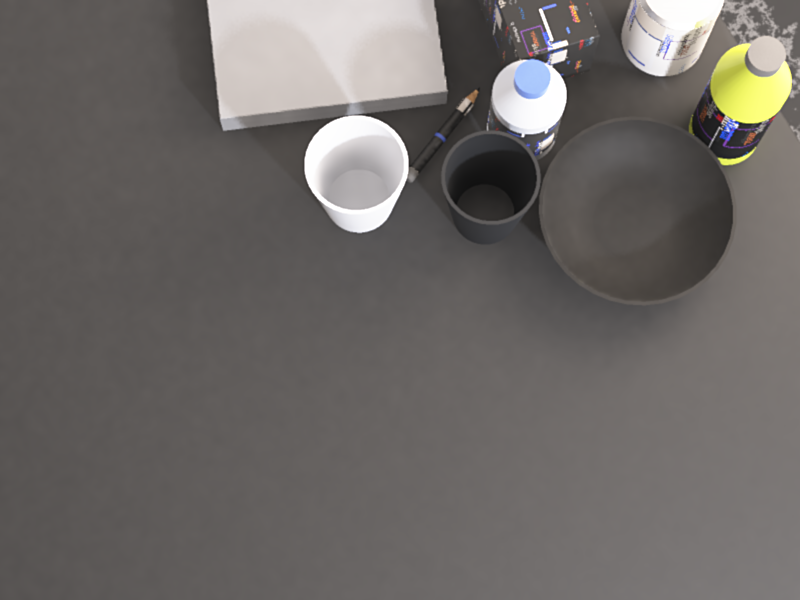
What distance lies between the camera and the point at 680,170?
144.2 cm

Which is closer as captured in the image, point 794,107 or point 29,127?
point 29,127

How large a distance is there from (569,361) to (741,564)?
0.222 metres

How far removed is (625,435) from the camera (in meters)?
1.397

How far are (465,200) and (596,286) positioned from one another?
0.459 feet

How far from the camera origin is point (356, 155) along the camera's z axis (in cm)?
142.7

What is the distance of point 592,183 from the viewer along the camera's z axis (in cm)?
144.7

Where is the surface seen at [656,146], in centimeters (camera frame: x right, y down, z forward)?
(22.5, -13.5, 144.1)

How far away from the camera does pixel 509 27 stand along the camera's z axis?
1405 millimetres

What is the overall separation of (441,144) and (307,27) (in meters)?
0.158

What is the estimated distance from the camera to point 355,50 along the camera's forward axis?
4.762 feet

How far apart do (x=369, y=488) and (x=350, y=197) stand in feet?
0.843

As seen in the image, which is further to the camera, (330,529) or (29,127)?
(29,127)

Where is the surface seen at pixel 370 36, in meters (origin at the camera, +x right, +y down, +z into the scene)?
(-0.026, -0.233, 1.455)

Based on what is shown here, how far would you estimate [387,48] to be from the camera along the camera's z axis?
4.763ft

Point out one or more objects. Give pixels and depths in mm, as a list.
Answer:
- cup (356, 171): 1451 mm
- bowl (637, 210): 1443 mm

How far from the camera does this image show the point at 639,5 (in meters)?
1.387

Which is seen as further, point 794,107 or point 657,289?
point 794,107
